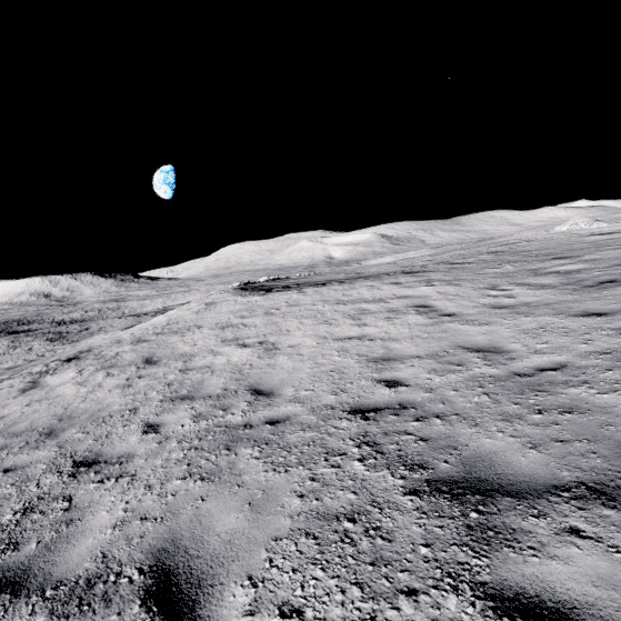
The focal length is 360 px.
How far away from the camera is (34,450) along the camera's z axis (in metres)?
6.14

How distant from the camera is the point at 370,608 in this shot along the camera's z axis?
2125mm

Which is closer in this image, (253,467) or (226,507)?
(226,507)

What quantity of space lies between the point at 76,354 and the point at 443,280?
672 inches

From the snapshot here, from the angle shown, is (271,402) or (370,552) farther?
(271,402)

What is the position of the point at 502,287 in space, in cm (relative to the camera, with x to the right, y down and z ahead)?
(581, -70, 1065)

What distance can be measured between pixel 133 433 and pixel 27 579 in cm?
296

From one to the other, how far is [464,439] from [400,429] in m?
0.77

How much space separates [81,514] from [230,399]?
2959 millimetres

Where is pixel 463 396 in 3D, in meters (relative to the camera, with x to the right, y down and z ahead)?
(2.11, 1.18, 4.87)

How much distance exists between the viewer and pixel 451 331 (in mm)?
7886

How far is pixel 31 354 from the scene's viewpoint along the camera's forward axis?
143ft

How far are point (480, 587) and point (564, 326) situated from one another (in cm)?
602

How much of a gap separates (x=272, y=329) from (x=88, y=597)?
8910 mm

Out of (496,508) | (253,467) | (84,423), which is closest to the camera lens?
(496,508)

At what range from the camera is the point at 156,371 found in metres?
9.81

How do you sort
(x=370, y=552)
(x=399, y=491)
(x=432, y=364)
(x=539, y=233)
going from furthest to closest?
(x=539, y=233), (x=432, y=364), (x=399, y=491), (x=370, y=552)

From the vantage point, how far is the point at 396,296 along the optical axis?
12.3 m

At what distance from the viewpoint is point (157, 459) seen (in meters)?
4.88

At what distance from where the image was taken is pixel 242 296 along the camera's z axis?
19.8m

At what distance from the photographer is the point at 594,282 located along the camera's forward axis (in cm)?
921

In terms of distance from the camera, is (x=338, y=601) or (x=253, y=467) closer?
(x=338, y=601)

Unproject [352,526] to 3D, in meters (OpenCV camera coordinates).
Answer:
(0.34, 1.71, 2.84)
